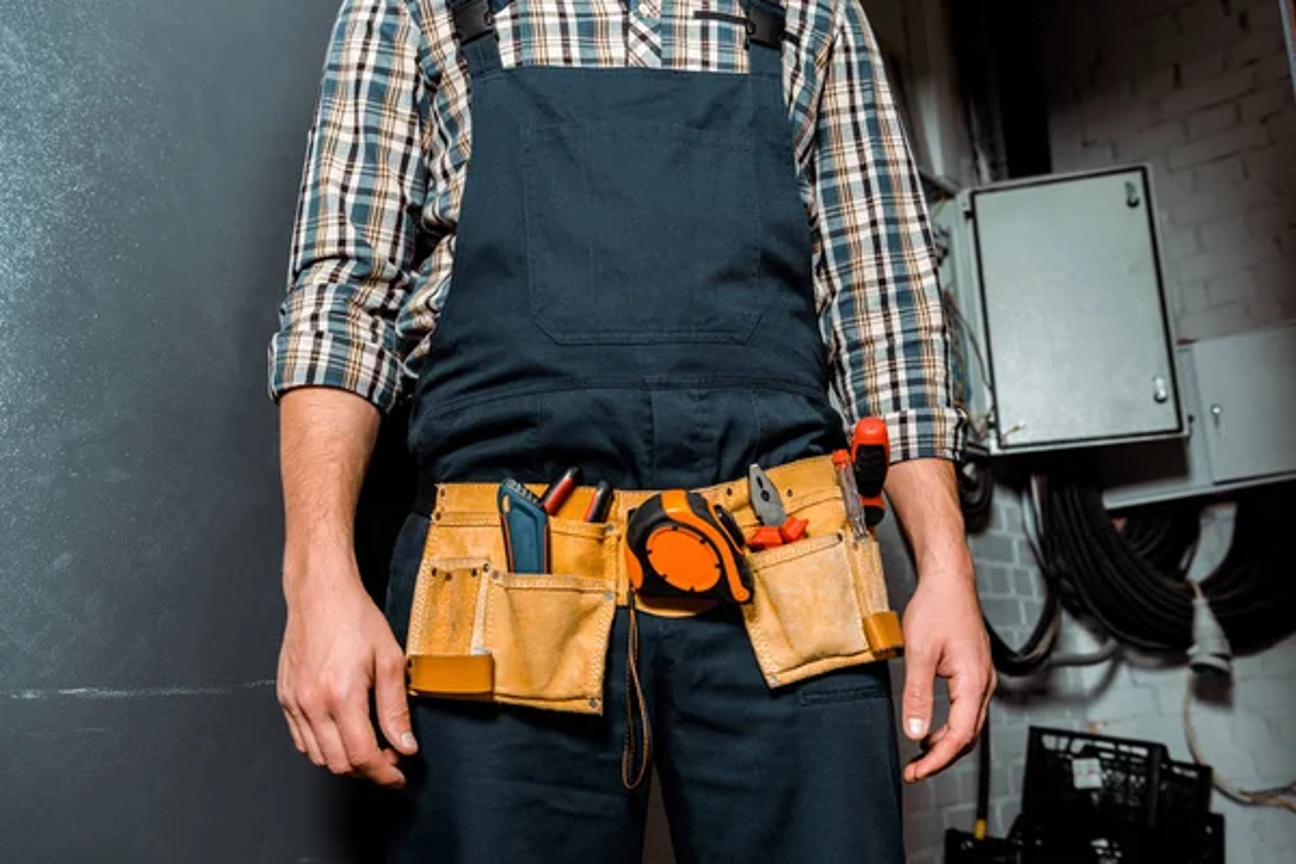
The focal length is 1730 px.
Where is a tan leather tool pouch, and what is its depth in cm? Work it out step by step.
Position in the image: (513, 616)
Edge pixels: (411, 612), (612, 621)
Size in the image = sqrt((612 - 411)^2 + (621 - 612)^2) = 201 px
Physical size: about 17.5 cm
Depth = focal length * physical size / size in the image = 1730 * 17.5 / 201 = 150.6 cm
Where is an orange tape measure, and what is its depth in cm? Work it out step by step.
Position in the image: (687, 549)
Edge pixels: (631, 521), (750, 579)
Size in the image = sqrt((750 - 631)^2 + (579 - 521)^2) = 132 px
Physical size: about 11.4 cm
Depth = focal length * physical size / size in the image = 1730 * 11.4 / 132 = 149.4 cm
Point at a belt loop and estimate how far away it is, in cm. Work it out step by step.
Position in the image: (636, 718)
Edge pixels: (633, 592), (636, 787)
Size in the image = sqrt((636 - 633)^2 + (787 - 592)^2) = 195 px
Physical size: about 17.0 cm
Depth = focal length * physical size / size in the image = 1730 * 17.0 / 195 = 150.8 cm
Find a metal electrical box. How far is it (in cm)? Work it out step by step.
Position in the image: (1063, 314)
Edge pixels: (1046, 178), (1081, 446)
Size in the image = sqrt((1081 - 1046)^2 + (446 - 178)^2) = 270 px
Physical size: about 47.6 cm
Depth = focal length * physical size / size in the image = 1730 * 47.6 / 270 = 305.0 cm
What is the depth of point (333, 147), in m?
1.624
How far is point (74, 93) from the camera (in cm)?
164.0
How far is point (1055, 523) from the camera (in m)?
3.167
